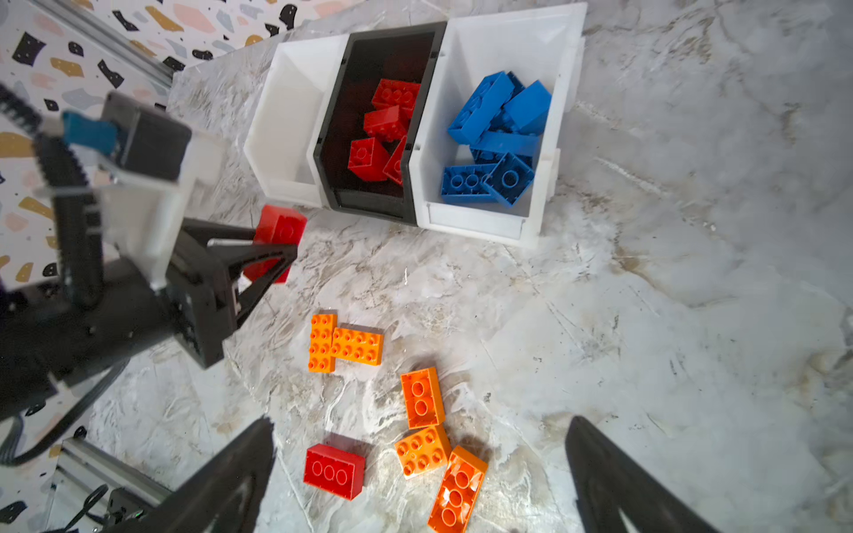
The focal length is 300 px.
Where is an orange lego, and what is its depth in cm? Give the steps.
Pixel: (466, 471)
Endpoints: (440, 486), (476, 499)
Span in pixels = sqrt((476 - 440)^2 + (499 - 486)^2) = 38 px
True span: about 3.3 cm
Distance from the camera = focal length * true span / span in pixels = 300 * 3.3 / 38 = 26.1 cm
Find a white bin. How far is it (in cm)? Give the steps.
Pixel: (531, 43)
Endpoints: (427, 98), (559, 128)
Span in pixels = sqrt((559 - 427)^2 + (128 - 98)^2) = 135 px
True span: about 12.1 cm
Distance from the camera = focal length * true span / span in pixels = 300 * 12.1 / 135 = 26.9 cm
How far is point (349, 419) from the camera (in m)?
0.339
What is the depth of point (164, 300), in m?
0.186
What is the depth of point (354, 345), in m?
0.342
